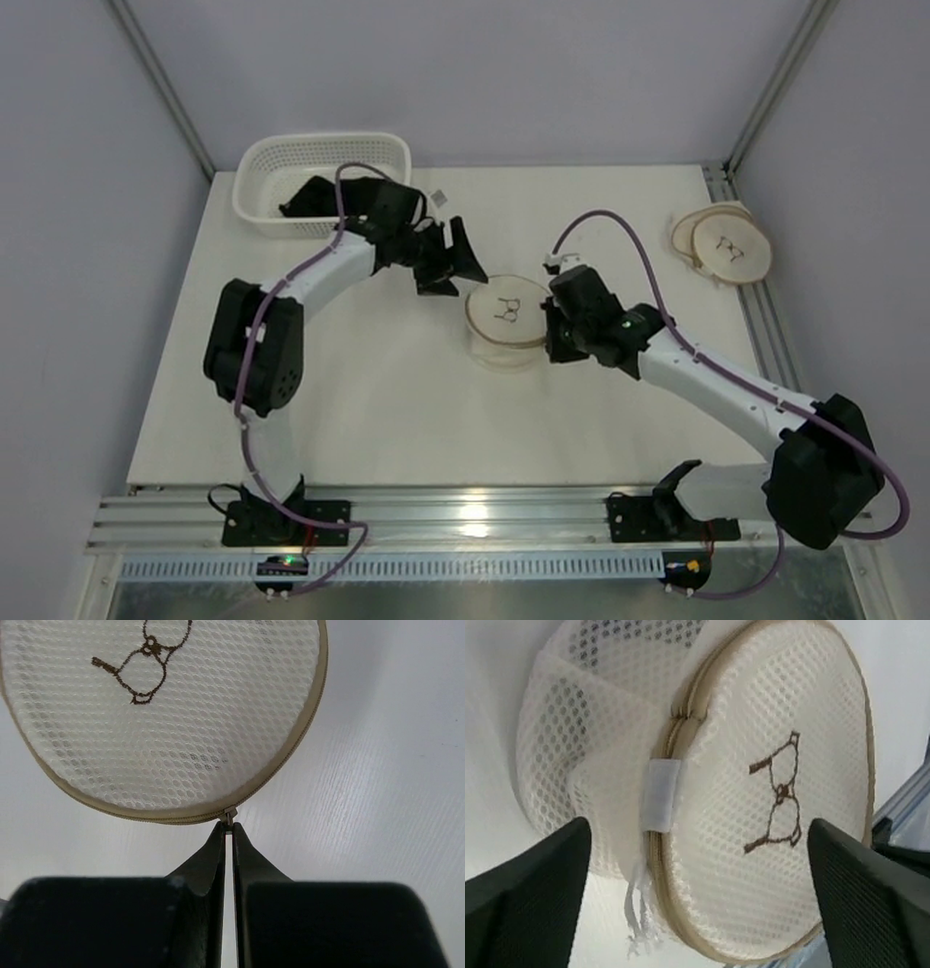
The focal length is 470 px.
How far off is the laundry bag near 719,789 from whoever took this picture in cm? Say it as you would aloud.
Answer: Seventeen centimetres.
